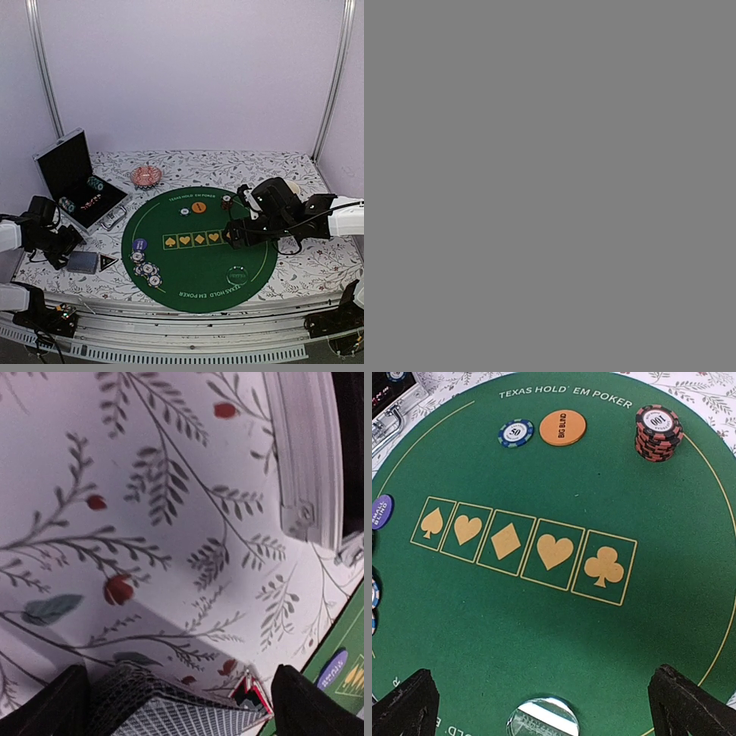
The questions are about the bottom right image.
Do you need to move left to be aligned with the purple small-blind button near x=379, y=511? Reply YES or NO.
YES
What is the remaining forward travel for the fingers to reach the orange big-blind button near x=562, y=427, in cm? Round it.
The orange big-blind button near x=562, y=427: 22 cm.
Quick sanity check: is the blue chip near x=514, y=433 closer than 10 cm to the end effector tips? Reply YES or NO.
NO
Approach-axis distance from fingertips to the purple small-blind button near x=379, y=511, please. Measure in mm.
215 mm along the approach axis.
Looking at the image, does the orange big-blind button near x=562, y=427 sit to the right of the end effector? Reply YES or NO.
YES
